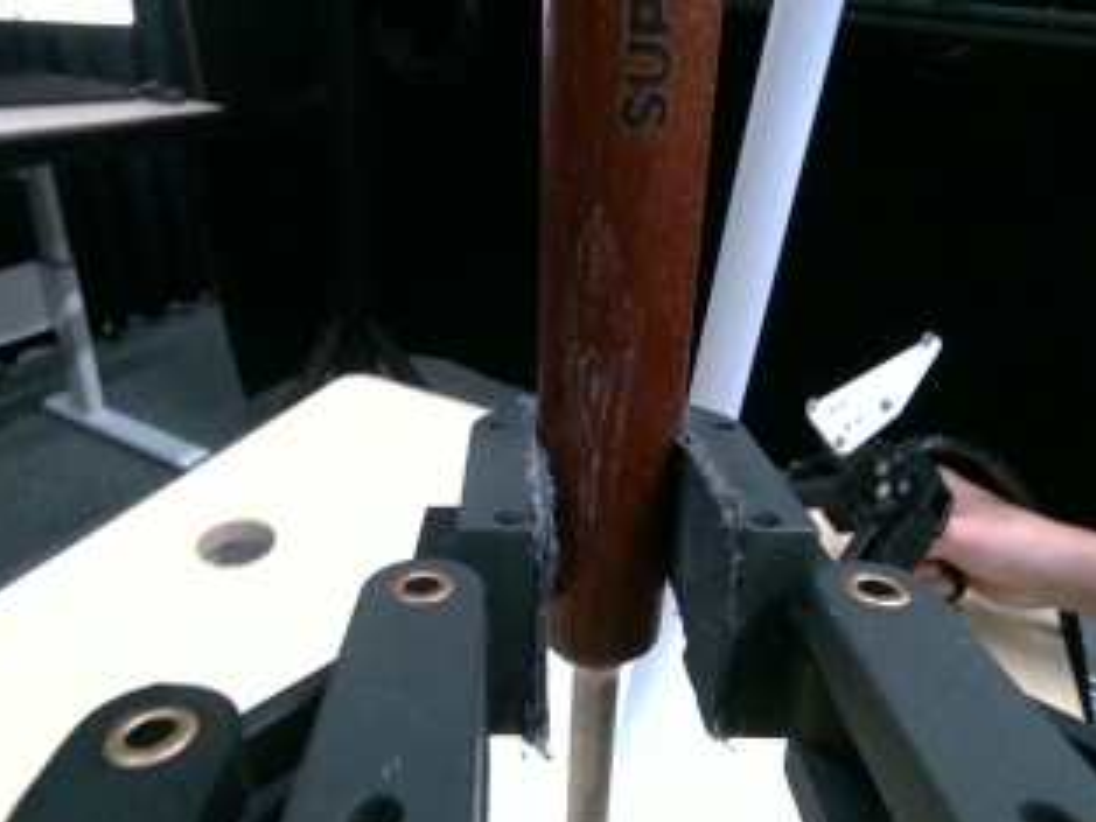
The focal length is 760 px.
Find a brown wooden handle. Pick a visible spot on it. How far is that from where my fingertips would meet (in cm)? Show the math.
Where the fingertips would meet: pixel (600, 470), depth ≈ 11.4 cm
Brown wooden handle: pixel (632, 47), depth ≈ 7.7 cm
Forward = object depth - fingertip depth = 7.7 - 11.4 = -3.7 cm
Right of the fingertips ≈ 0.0 cm
Down from the fingertips ≈ -4.5 cm
Total distance = sqrt(forward^2 + right^2 + down^2) = sqrt((-3.7)^2 + 0.0^2 + (-4.5)^2) = 5.8 cm
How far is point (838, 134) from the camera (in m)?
1.21
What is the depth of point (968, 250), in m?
1.20
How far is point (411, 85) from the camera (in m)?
1.55
